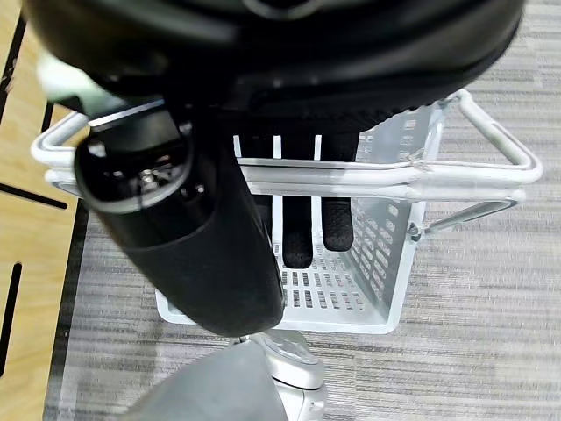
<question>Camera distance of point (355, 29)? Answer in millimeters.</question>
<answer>41</answer>
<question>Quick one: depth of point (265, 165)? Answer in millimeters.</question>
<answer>100</answer>
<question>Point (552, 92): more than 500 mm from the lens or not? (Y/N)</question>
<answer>Y</answer>
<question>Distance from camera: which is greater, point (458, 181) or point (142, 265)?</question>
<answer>point (458, 181)</answer>
